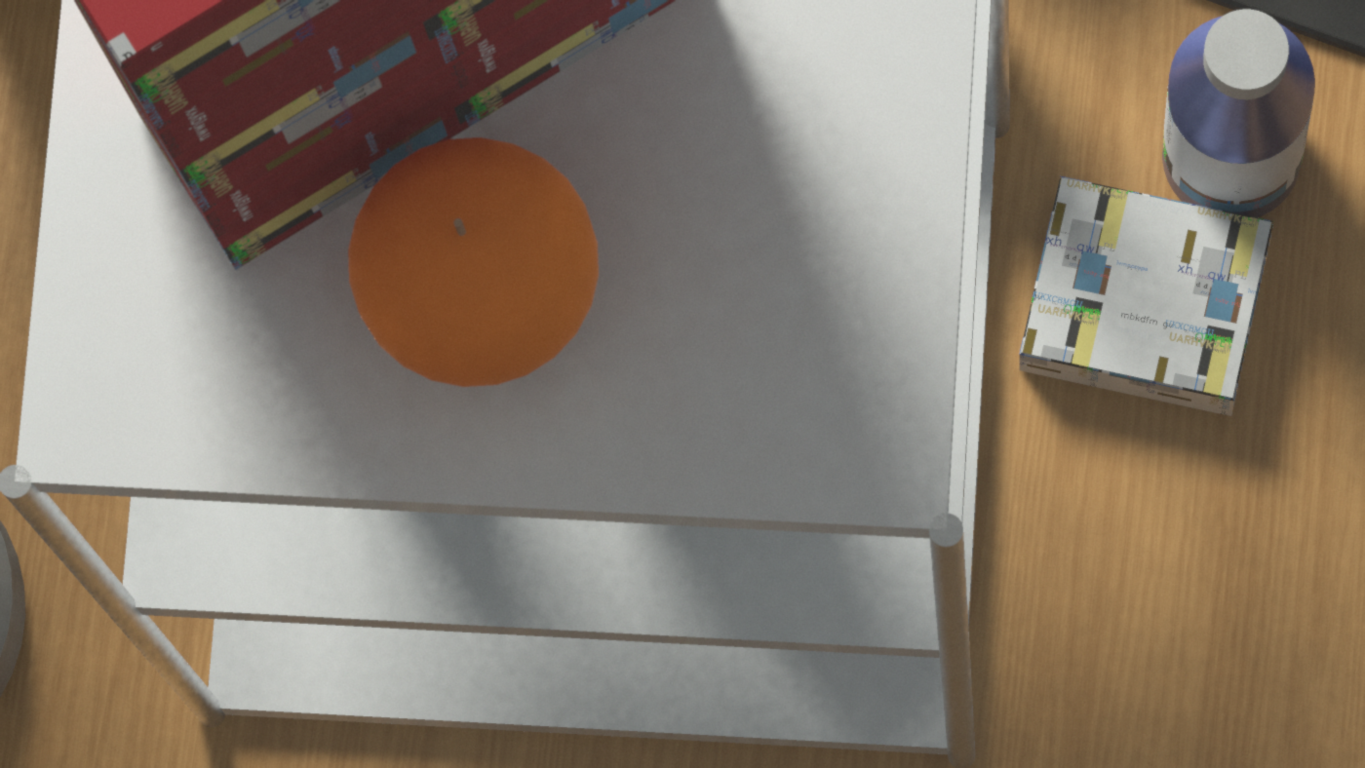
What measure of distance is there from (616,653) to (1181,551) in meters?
0.216

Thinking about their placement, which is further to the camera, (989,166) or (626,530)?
(989,166)

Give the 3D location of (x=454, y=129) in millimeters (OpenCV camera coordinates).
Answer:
(-70, -78, 1617)

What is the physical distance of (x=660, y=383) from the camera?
160.1cm

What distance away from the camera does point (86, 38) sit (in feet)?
5.378

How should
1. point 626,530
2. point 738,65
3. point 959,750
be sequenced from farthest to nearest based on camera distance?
1. point 959,750
2. point 626,530
3. point 738,65

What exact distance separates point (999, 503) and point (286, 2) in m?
0.620

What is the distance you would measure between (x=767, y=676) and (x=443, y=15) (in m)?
0.511

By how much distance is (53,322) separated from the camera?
1.618m

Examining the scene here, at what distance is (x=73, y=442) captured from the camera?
63.33 inches

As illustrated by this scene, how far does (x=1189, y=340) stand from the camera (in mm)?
1980

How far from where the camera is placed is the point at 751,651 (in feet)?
6.481

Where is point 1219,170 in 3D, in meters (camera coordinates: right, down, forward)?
(0.198, -0.079, 1.951)

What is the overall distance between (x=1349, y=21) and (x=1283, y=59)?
14.3 centimetres

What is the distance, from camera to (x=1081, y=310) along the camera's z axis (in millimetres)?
1985

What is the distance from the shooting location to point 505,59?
62.48 inches

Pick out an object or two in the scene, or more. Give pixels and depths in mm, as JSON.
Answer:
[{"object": "box", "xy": [1146, 295], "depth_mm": 1985}]
